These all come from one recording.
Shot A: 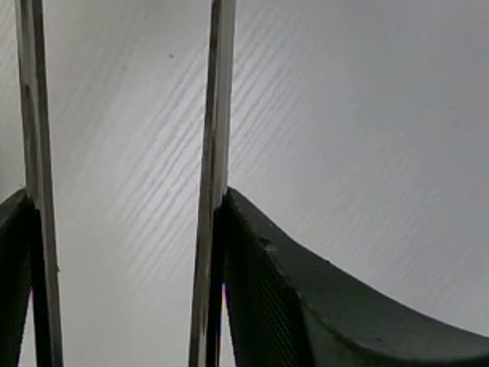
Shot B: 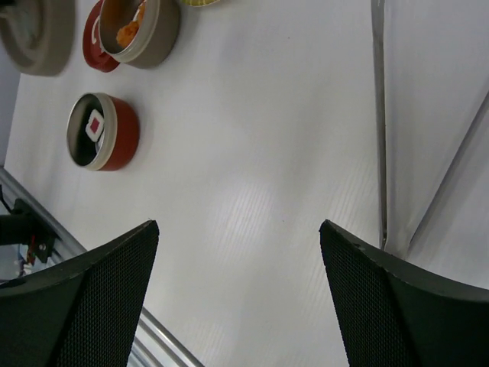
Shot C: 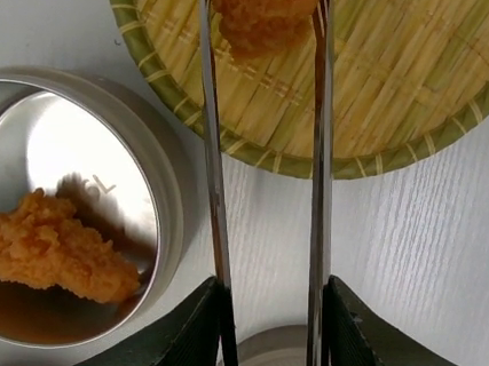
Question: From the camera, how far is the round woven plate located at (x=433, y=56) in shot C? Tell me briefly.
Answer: Approximately 7.2 inches.

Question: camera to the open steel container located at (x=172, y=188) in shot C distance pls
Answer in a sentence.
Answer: I'd say 7.0 inches.

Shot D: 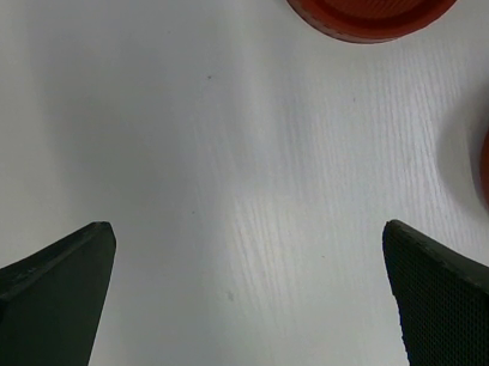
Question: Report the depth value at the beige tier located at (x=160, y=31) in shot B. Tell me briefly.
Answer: 15.0 inches.

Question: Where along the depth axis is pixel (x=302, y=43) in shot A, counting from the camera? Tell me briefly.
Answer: Roughly 10.7 inches from the viewpoint.

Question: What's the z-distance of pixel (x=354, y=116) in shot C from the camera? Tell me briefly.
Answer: 7.5 inches from the camera.

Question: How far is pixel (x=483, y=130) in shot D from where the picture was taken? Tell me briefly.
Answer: About 11.2 inches from the camera.

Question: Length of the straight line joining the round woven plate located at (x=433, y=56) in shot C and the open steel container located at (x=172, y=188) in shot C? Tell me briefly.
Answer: About 4.7 inches.

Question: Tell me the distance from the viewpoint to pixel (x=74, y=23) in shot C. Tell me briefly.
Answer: 8.4 inches.

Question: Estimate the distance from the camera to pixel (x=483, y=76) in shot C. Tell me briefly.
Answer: Close to 7.0 inches.

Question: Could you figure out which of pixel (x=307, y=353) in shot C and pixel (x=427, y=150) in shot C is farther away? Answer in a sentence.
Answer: It's pixel (x=307, y=353) in shot C.

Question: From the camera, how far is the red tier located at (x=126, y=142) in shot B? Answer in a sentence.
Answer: The red tier located at (x=126, y=142) in shot B sits about 16.8 inches away.

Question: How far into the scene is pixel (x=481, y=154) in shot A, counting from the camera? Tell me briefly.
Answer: 12.0 inches from the camera.

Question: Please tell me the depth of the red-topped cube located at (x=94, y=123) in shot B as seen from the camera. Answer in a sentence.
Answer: It's roughly 18.0 inches from the lens.

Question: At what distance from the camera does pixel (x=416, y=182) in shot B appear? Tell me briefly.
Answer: 9.4 inches.

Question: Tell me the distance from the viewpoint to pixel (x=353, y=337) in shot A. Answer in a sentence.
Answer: Pixel (x=353, y=337) in shot A sits about 2.8 inches away.

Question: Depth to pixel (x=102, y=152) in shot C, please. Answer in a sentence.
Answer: The camera is 8.7 inches from pixel (x=102, y=152) in shot C.

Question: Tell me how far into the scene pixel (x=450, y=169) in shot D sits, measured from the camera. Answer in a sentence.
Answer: I'd estimate 11.4 inches.

